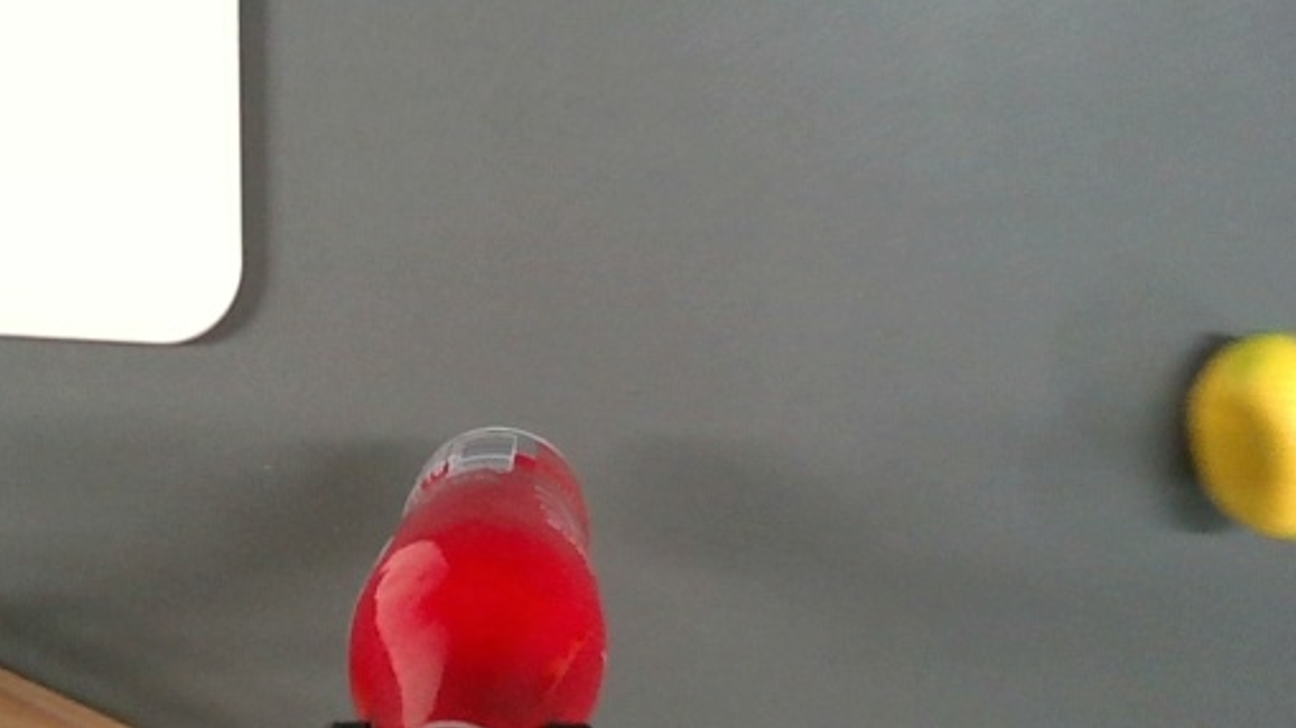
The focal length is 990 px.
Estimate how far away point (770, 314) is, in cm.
40.1
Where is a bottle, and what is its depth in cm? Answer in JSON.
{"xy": [479, 632], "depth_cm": 16.5}
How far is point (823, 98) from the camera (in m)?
0.38
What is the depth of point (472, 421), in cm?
41.3
